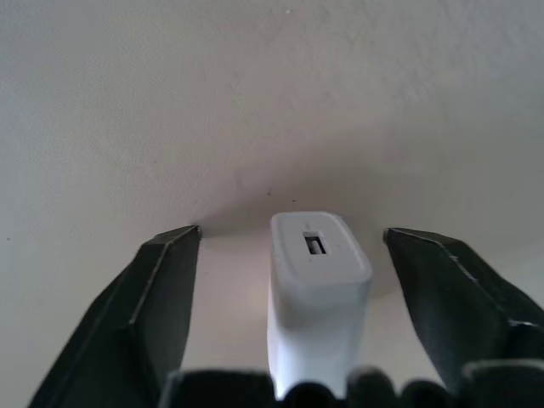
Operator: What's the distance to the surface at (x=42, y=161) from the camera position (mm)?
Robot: roughly 97 mm
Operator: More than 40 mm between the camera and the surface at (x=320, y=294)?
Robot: yes
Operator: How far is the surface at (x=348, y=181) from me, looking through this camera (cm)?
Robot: roughly 10.4 cm
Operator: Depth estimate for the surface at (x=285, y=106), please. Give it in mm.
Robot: roughly 94 mm
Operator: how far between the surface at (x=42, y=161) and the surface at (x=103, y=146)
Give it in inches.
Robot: roughly 0.7 in
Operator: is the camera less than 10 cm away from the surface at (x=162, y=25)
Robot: yes
